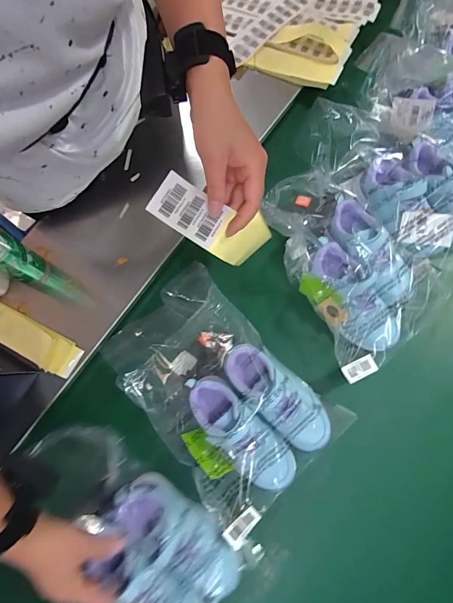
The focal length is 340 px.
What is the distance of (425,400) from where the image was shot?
0.53 metres

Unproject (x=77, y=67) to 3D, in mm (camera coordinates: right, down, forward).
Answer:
(-136, -215, 309)

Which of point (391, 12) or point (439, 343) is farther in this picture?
point (391, 12)

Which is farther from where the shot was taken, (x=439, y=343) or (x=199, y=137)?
(x=439, y=343)

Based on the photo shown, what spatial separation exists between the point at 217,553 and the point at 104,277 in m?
0.57

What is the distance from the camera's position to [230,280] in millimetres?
581

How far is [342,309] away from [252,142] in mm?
278

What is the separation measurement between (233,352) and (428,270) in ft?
1.09

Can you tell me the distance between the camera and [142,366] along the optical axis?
20.99 inches

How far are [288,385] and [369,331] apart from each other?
0.14 m

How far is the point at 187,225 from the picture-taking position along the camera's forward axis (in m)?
0.37

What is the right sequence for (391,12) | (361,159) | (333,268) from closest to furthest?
(333,268)
(361,159)
(391,12)

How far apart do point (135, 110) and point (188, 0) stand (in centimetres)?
21.0

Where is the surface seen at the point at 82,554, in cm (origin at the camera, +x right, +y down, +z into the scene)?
(-17.2, 30.2, 40.3)

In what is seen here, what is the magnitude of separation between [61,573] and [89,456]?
13.6cm

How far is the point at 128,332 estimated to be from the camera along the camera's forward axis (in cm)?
55.4

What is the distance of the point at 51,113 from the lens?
318 millimetres

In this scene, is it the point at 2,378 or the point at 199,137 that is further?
the point at 2,378

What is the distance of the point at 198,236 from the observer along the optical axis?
1.207ft

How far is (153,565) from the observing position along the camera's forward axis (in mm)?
411

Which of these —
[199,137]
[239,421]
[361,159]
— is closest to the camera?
[199,137]

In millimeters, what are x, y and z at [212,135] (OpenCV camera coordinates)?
(-13, -157, 320)

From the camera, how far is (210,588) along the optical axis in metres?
0.43
